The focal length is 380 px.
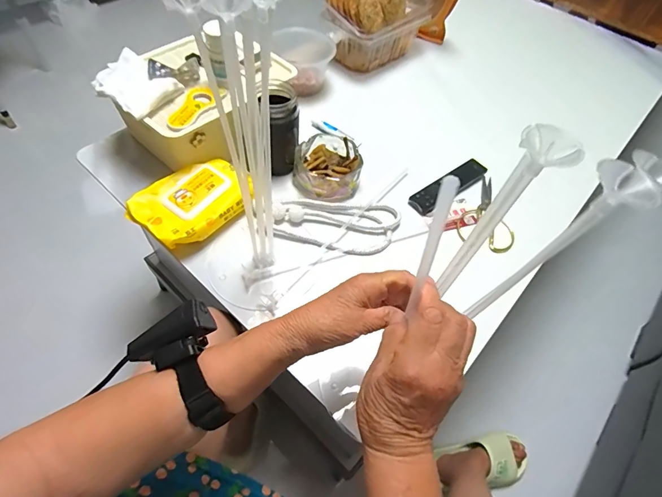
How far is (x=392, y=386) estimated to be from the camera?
0.278 meters

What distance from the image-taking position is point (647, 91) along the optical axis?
871mm

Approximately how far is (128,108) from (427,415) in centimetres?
54.8

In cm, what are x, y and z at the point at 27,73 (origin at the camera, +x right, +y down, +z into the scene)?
(-134.7, -77.9, 169.6)

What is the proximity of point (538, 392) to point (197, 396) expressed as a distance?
3.295ft

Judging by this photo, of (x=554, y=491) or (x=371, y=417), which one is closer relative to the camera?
(x=371, y=417)

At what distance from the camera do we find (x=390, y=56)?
0.862 meters

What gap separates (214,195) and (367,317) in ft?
1.129

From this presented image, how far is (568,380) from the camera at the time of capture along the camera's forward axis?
1007 millimetres

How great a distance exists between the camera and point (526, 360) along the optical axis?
107.3 cm

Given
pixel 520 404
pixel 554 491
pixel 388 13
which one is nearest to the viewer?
pixel 388 13

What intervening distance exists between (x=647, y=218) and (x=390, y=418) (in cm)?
146.1

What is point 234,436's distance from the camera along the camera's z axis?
0.786 m

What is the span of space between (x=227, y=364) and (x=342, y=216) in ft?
1.137

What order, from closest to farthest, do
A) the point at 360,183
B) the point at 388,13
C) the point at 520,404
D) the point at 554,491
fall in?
the point at 360,183
the point at 388,13
the point at 554,491
the point at 520,404

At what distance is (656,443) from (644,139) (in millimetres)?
1229

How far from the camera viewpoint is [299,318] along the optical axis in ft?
1.083

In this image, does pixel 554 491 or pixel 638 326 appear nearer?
pixel 554 491

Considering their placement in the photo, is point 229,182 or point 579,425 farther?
point 579,425

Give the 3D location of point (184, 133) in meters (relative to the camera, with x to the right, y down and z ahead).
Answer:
(-0.211, -0.167, 0.552)

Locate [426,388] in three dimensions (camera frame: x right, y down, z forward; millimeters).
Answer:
(67, 99, 269)

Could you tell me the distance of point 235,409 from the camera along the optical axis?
32.6 centimetres

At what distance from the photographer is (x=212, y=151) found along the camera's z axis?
60.8 cm
